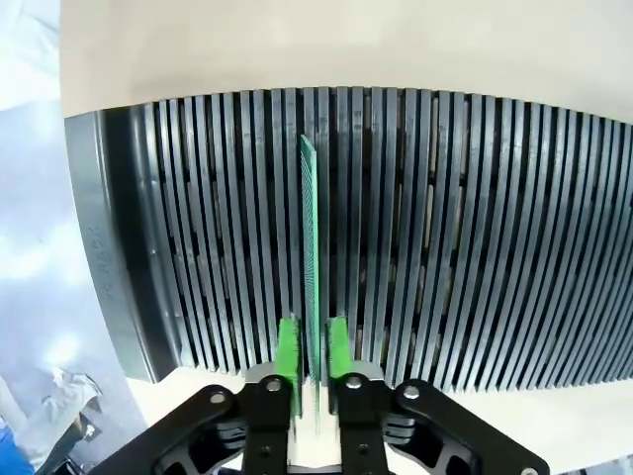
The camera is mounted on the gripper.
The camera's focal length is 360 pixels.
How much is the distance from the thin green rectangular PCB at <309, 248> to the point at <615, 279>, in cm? about 19 centimeters
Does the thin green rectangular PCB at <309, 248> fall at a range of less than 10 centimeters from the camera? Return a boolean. false
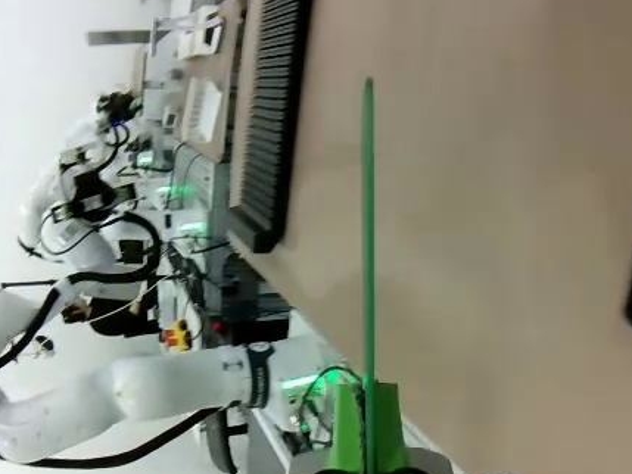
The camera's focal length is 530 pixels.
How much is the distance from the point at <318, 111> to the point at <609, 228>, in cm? about 45 centimeters
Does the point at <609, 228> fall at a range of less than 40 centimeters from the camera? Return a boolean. true
